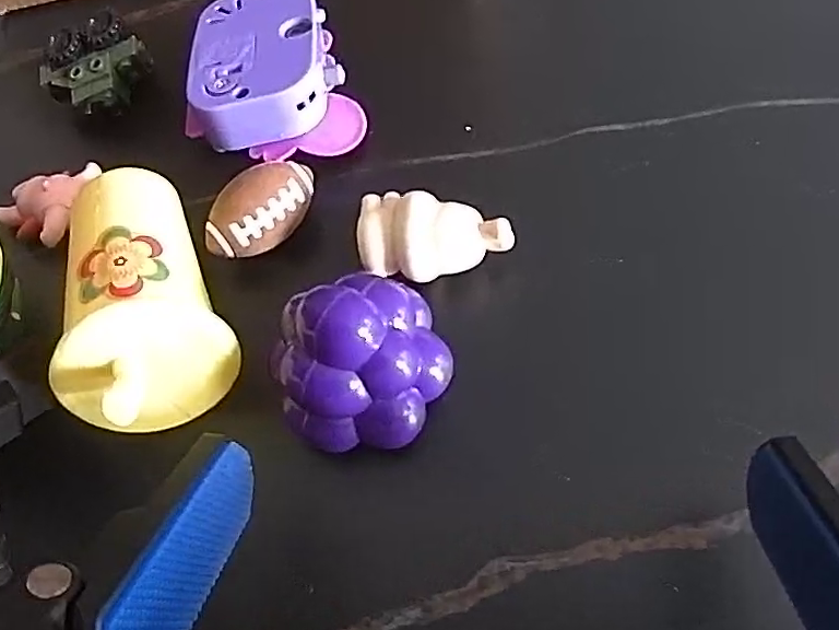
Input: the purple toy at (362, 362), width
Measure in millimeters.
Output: 36 mm
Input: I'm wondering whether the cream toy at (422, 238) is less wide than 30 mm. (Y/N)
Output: Y
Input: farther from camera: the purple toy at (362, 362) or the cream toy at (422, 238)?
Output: The cream toy
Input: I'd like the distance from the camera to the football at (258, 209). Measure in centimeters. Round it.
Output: 16 cm
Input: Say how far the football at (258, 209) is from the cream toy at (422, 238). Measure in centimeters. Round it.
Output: 4 cm
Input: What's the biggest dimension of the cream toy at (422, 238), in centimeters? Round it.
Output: 4 cm
